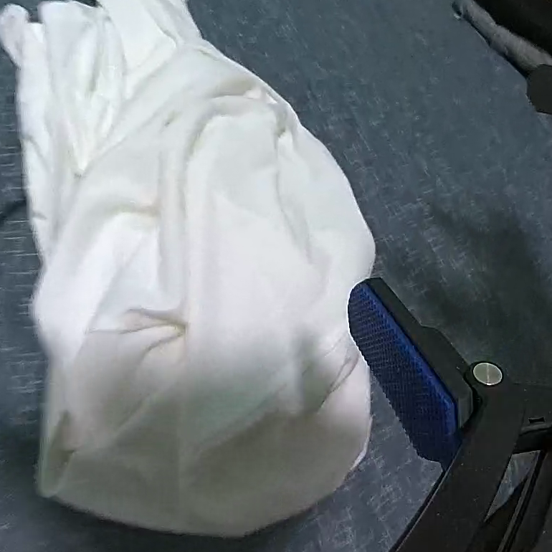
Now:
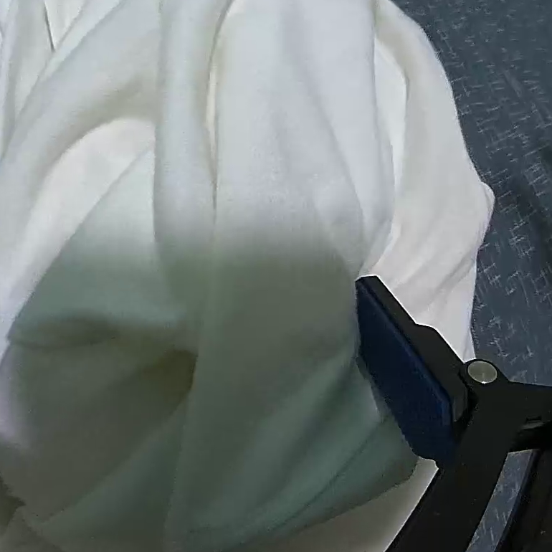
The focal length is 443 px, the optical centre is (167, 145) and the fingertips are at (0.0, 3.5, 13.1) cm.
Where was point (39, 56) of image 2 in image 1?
[70, 180]
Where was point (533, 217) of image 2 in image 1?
[427, 267]
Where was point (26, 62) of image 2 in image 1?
[62, 184]
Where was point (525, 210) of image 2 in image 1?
[421, 262]
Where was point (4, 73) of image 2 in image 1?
[49, 194]
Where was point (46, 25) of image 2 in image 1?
[72, 157]
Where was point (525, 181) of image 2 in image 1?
[423, 239]
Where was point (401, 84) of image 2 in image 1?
[313, 189]
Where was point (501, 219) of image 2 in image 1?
[399, 270]
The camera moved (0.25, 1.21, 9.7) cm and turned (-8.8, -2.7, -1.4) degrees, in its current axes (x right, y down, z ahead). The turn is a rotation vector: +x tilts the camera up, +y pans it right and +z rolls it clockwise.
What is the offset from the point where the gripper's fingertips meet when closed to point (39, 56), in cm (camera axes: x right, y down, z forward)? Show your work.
Match in image 1: (70, 180)
Lens distortion: small
With the camera's turn undone = (70, 180) rotated by (8.8, 2.7, 1.4) degrees = (92, 110)
Disparity in y = 110 - 56 = 54 px
Pixels from centre = 110 - 145 = -35 px
Depth = (focal length * move down - pixels from centre * move ahead) / disparity = (443 * 1.21 - (-35) * 9.7) / 54 = (536.03 - (-339.5)) / 54 = 875.53 / 54 = 16.2 cm
Right of the camera ≈ -4.9 cm
Down from the camera ≈ -3.4 cm
Offset = (right, down, depth) - fingertips = (-4.9, -3.4, 16.2) - (0.0, 3.5, 13.1) = (-4.9, -6.9, 3.1) cm
Between the fingers? no
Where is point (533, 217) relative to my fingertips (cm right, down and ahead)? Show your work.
Match in image 1: (427, 267)
Lens distortion: too large to triangulate
Depth ≈ 17.8 cm
Right of the camera ≈ 20.0 cm
Down from the camera ≈ 3.9 cm
Offset = (right, down, depth) - fingertips = (20.0, 3.9, 17.8) - (0.0, 3.5, 13.1) = (20.0, 0.4, 4.7) cm
Between the fingers? no
